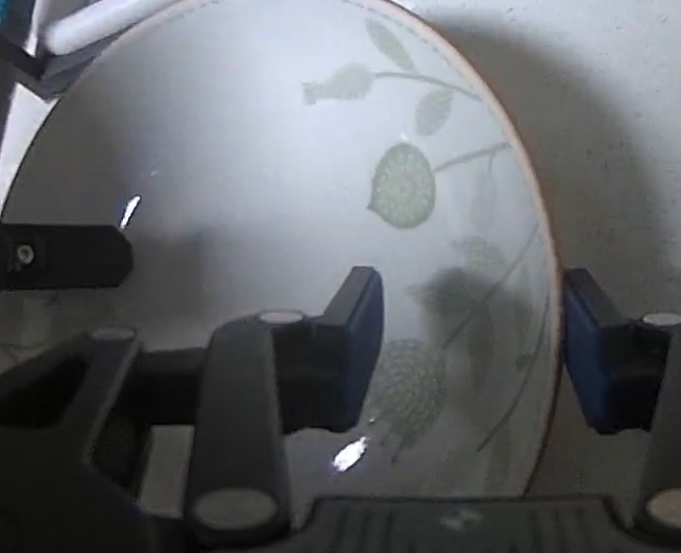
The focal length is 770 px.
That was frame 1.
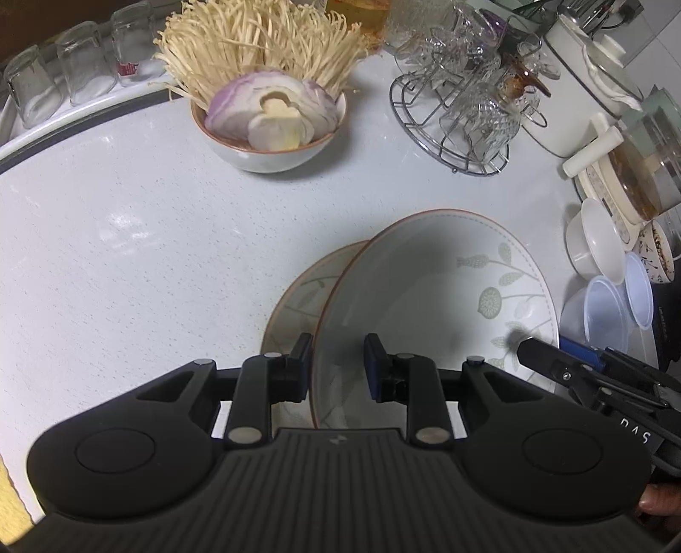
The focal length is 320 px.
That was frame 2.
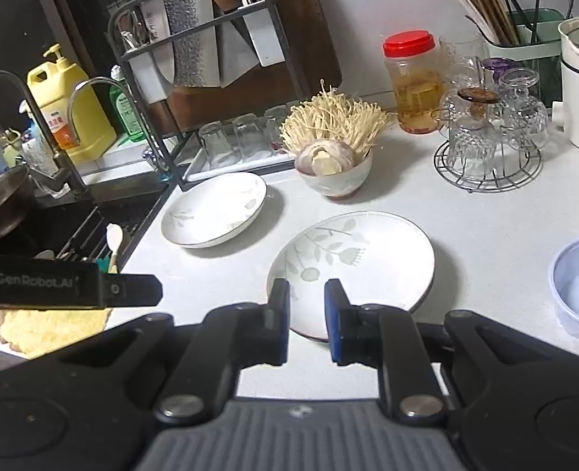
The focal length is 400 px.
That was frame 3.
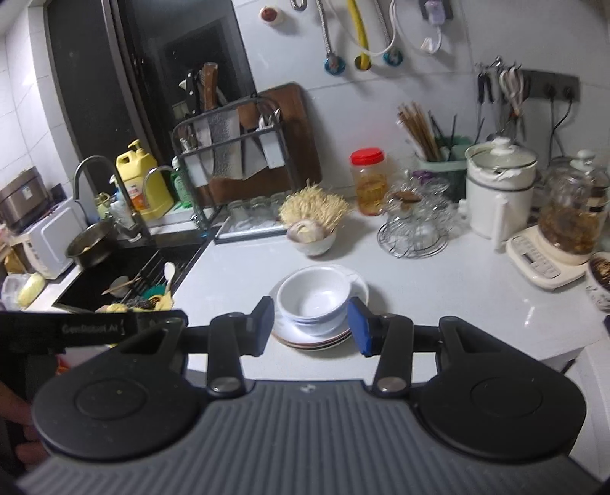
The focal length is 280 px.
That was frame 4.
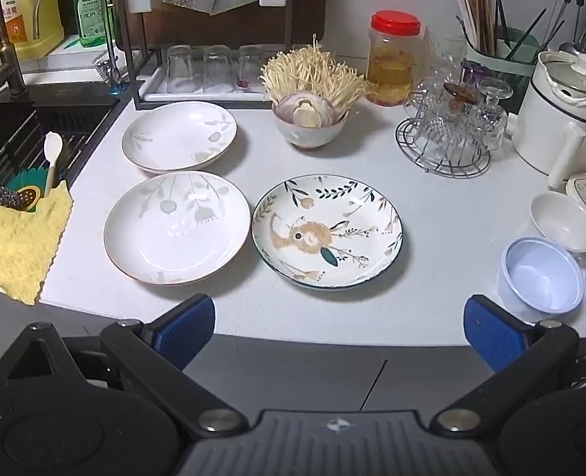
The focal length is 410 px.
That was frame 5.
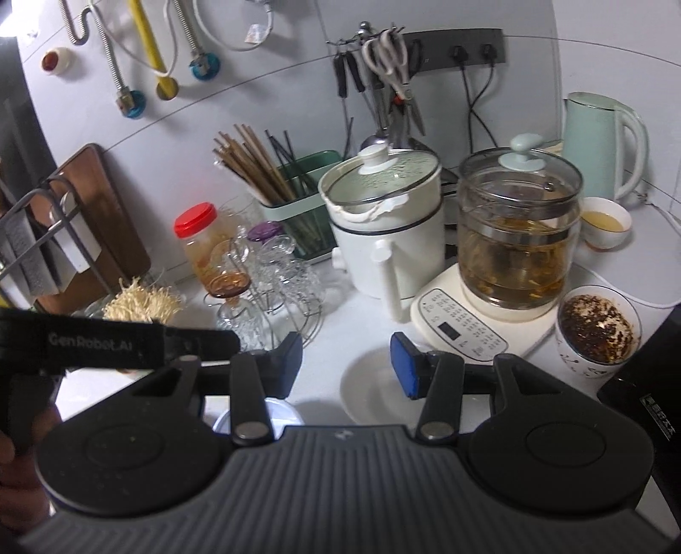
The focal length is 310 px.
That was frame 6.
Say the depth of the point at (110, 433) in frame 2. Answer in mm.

It's about 50 millimetres away.

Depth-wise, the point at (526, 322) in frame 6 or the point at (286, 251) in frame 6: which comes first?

I'd say the point at (526, 322) in frame 6.

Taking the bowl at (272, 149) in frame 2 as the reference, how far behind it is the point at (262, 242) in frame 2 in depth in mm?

Estimated 46 millimetres.

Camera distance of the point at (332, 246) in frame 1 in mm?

Roughly 206 millimetres from the viewpoint.

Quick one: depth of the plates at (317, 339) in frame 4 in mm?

The camera is 415 millimetres from the plates at (317, 339) in frame 4.

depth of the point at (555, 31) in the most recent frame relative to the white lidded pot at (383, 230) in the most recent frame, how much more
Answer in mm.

That's about 126 millimetres.

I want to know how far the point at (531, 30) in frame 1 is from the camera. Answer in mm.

It's about 227 millimetres away.

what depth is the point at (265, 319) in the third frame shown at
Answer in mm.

103 millimetres, roughly.

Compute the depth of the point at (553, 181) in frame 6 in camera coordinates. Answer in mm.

Depth: 255 millimetres.

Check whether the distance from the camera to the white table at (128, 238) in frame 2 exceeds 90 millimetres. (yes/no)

yes

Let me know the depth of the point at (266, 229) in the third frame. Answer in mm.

Its depth is about 605 millimetres.

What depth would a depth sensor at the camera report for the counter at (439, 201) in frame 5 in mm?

Somewhere near 570 millimetres.

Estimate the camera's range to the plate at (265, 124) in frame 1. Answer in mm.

It's roughly 212 millimetres from the lens.

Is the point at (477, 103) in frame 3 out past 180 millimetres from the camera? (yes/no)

yes

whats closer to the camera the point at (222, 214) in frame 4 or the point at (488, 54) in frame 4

The point at (488, 54) in frame 4 is in front.

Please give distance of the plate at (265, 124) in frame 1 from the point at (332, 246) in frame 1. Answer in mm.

Around 39 millimetres, point to point.

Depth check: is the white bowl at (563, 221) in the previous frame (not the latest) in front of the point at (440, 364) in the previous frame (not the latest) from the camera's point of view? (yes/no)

no

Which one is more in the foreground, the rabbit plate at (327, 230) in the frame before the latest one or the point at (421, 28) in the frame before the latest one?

That's the rabbit plate at (327, 230) in the frame before the latest one.

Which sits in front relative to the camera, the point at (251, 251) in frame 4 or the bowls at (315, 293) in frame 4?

the bowls at (315, 293) in frame 4

